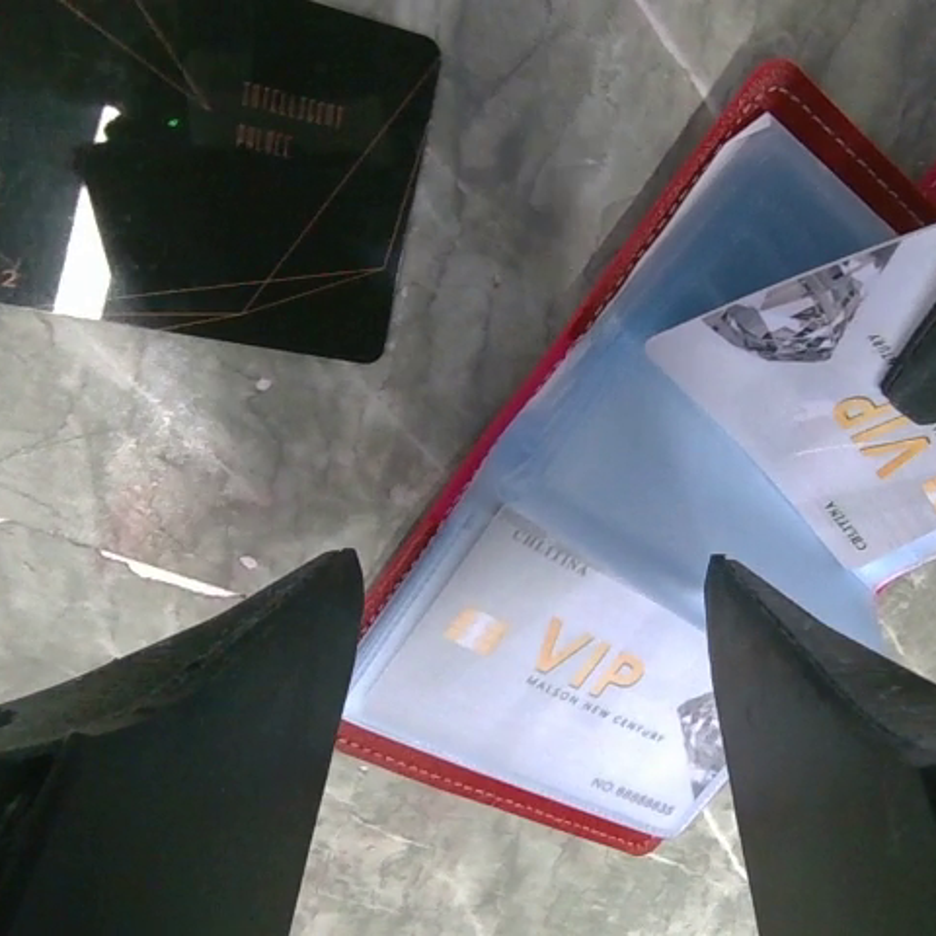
Prompt: Should the end effector go left or right so it's aligned with the red cover seen at <782, 96>?
Response: Right.

Prompt: The card holder seen at <605, 468>: left or right of the hand?
Response: Right for the card holder seen at <605, 468>.

Prompt: how far forward must the claw go to be level with the card holder seen at <605, 468>
Answer in centimetres.
Response: The card holder seen at <605, 468>: 1.8 centimetres.

Prompt: gripper pushed 10 centimetres where it points... still short of the red cover seen at <782, 96>?
Response: no

Prompt: Is the silver-grey VIP card seen at <541, 681> less than 5 centimetres from where the fingers end?
Response: yes

